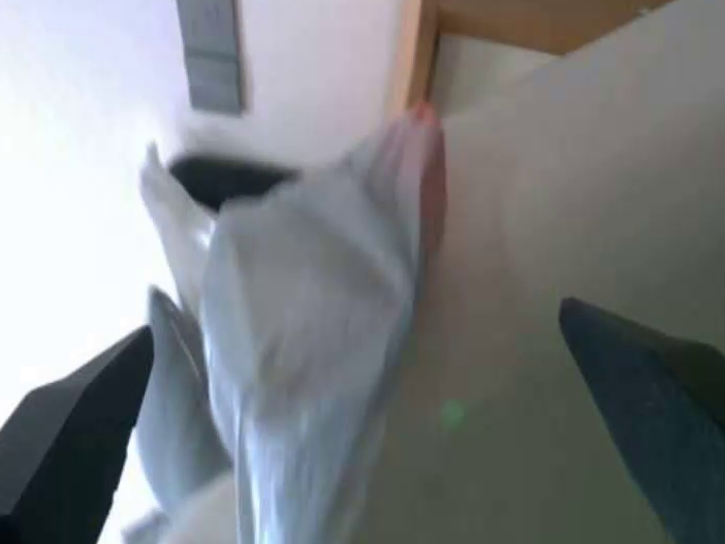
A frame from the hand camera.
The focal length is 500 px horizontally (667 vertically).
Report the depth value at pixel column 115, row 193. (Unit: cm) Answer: 100cm
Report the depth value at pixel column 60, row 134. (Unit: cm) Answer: 91cm
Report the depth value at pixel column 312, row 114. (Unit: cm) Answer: 83cm
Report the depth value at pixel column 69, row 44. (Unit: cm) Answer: 79cm
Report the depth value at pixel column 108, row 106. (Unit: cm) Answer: 86cm
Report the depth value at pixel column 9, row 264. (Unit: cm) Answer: 120cm
